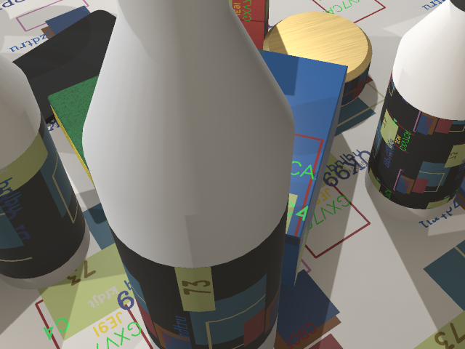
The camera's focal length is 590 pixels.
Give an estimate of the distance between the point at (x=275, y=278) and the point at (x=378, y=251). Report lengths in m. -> ~0.144m
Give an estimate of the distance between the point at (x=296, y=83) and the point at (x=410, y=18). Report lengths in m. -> ~0.191m
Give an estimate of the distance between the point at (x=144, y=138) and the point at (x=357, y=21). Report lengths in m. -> ~0.397m
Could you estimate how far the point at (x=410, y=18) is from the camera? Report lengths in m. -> ~0.530m
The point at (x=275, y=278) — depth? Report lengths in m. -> ~0.269m
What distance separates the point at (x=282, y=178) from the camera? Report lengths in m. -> ~0.208m
